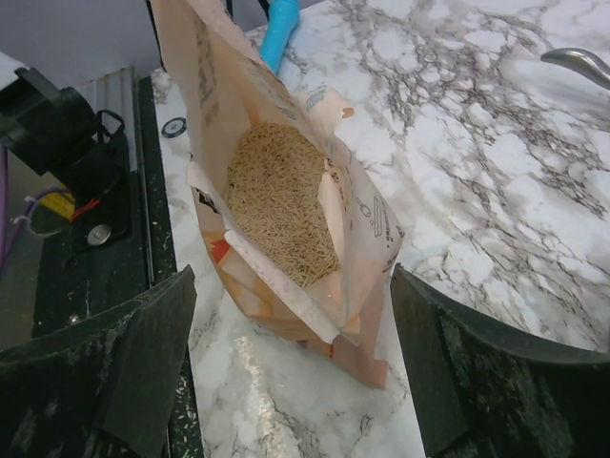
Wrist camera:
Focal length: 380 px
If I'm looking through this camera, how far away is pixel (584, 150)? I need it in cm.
35.9
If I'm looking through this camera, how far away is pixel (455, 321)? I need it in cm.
9.3
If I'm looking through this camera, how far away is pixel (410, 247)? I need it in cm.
34.2
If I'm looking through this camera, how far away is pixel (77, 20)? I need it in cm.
58.4
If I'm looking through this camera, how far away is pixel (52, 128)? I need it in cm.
37.4
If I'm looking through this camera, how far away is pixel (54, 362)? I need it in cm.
6.7
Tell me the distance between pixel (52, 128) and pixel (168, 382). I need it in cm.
36.6
